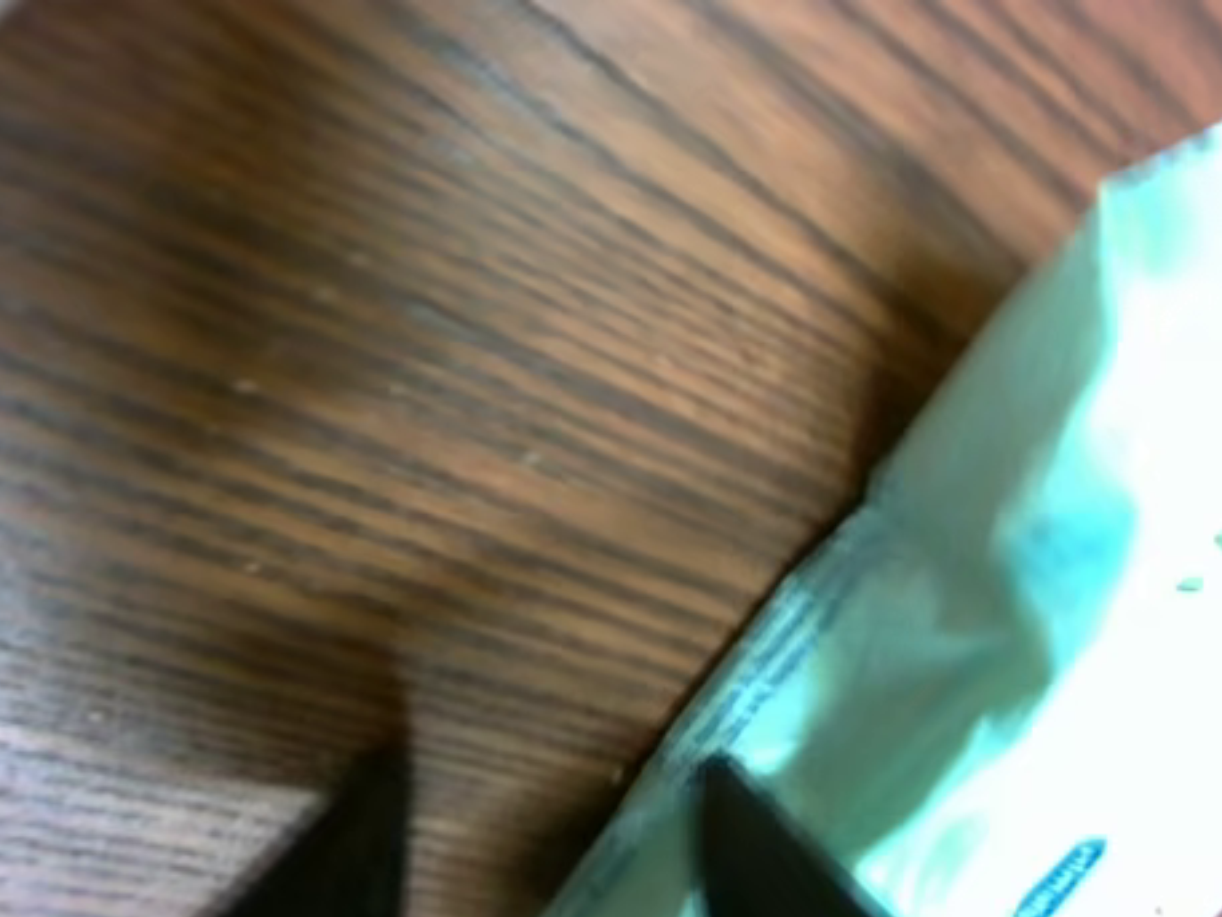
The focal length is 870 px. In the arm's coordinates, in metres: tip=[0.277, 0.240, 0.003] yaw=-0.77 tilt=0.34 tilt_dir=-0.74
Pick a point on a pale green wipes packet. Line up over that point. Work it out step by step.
Pale green wipes packet: at (1052, 691)
Where the gripper would land: (526, 739)
Gap right in the image ≈ 0.043 m
Gap up in the image ≈ 0.019 m
Image right, in the arm's axes = (cos(yaw), sin(yaw)) = (cos(-0.77), sin(-0.77)) = (0.718, -0.696)
Image up, in the arm's axes = (-sin(yaw), cos(yaw)) = (0.696, 0.718)
Move = gap right · image right + gap up · image up = 0.043 · (0.718, -0.696) + 0.019 · (0.696, 0.718) = (0.044, -0.016) m
Target = tip + move = (0.277, 0.240) + (0.044, -0.016) = (0.321, 0.224) m
Distance to move = √(0.044² + (-0.016)²) = 0.047 m
Lined up to begin with (within 0.02 m)? 0.047 ≥ 0.02, so no
